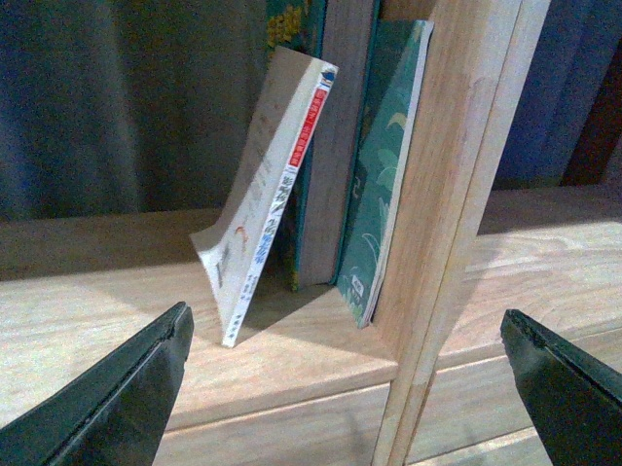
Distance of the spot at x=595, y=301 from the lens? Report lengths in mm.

About 382 millimetres from the camera.

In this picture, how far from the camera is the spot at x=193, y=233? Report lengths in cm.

Approximately 44.6 centimetres.

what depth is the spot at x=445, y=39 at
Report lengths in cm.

Somewhere near 20.9 centimetres.

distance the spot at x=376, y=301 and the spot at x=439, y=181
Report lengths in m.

Just about 0.120 metres.

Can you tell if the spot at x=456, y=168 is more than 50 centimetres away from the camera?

no

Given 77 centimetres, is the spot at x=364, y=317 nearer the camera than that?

yes

